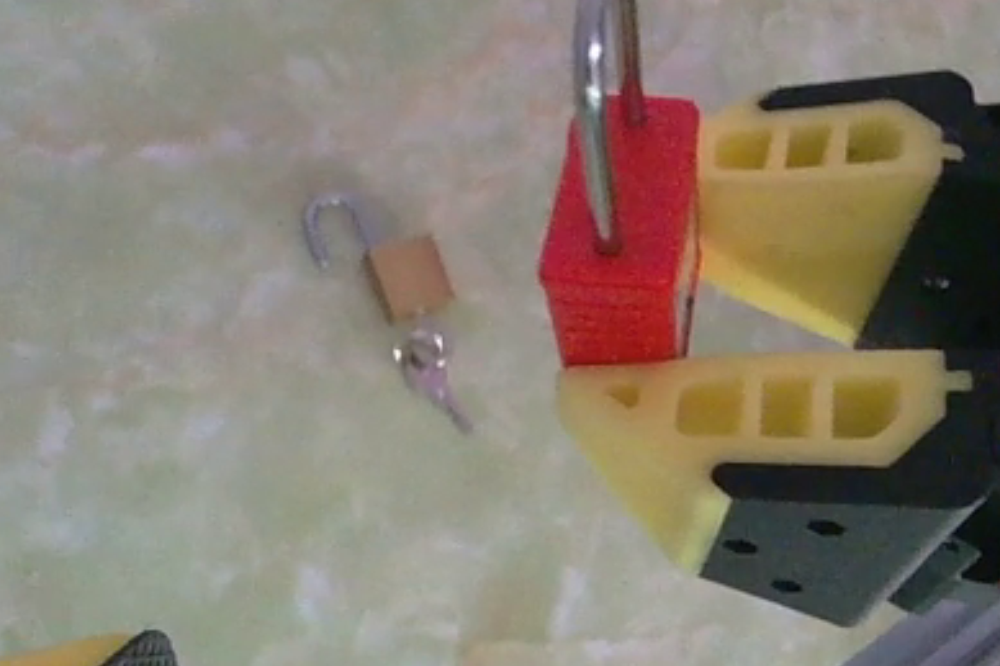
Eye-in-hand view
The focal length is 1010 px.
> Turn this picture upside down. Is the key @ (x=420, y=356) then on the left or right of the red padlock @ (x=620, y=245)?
right
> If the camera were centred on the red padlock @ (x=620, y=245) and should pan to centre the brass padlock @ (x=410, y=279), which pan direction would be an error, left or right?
right
